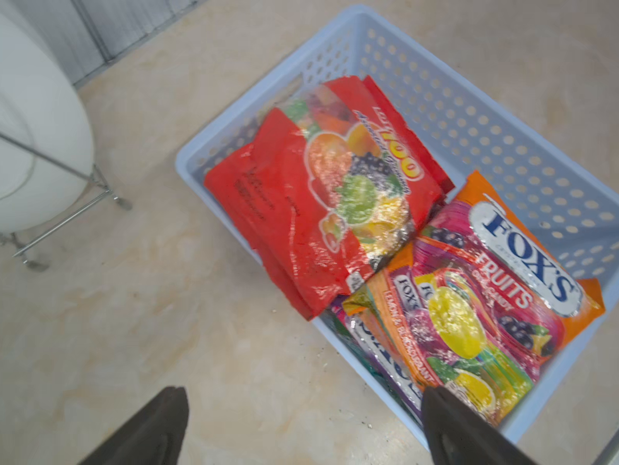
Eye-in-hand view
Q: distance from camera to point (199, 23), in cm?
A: 37.9
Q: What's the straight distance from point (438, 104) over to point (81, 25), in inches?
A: 17.1
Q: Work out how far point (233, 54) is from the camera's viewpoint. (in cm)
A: 36.6
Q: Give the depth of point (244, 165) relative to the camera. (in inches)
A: 7.5
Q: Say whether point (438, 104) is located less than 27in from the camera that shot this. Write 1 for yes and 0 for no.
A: 1
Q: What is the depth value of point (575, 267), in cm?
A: 25.3
